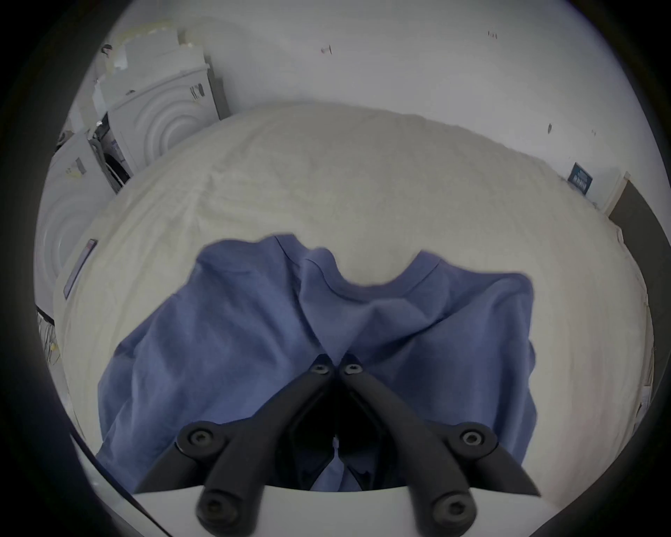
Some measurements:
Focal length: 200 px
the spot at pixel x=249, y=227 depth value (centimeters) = 19.9
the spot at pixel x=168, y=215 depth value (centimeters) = 22.8
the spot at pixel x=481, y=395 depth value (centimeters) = 9.6
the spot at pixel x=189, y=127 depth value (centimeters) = 59.7
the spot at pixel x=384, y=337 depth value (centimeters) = 12.6
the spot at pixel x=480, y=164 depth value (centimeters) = 30.3
